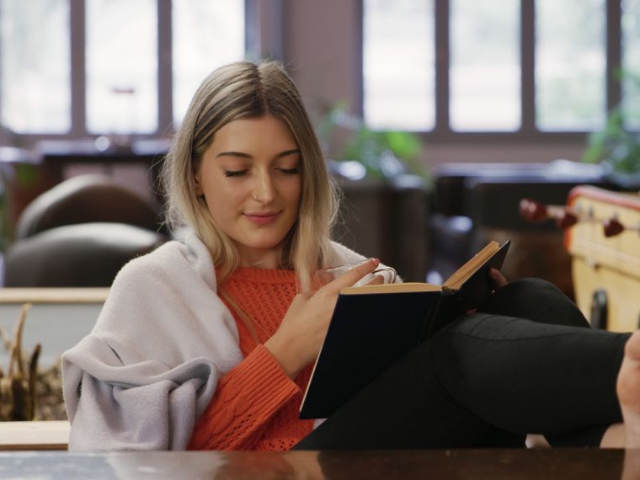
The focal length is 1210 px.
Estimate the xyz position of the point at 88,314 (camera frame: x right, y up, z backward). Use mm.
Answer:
(-517, -166, -2701)

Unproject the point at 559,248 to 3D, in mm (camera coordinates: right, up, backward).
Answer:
(1178, -39, -5900)

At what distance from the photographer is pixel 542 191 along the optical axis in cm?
620

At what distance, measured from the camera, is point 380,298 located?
1.49 m

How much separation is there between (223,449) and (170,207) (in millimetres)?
437

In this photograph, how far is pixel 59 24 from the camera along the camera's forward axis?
1016cm

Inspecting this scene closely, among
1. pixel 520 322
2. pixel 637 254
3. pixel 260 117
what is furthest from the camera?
pixel 637 254

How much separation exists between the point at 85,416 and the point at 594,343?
699mm

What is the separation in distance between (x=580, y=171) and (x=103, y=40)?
4.13 metres

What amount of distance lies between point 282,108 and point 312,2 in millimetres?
8256

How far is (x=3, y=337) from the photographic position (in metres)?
2.70

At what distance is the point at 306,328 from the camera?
168cm

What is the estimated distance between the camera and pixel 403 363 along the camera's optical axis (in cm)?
159

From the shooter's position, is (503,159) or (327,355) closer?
(327,355)

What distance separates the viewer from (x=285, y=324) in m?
1.71

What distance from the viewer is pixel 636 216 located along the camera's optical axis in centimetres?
317

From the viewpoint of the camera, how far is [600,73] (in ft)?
33.1

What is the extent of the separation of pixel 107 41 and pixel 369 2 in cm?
223

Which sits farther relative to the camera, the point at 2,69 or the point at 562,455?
the point at 2,69

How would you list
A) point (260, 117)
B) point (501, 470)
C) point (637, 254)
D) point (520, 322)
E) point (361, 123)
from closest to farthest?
point (501, 470) < point (520, 322) < point (260, 117) < point (637, 254) < point (361, 123)

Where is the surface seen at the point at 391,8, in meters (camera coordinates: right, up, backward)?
(0.60, 1.94, -10.12)

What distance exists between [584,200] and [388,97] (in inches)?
253

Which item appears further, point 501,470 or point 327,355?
point 327,355
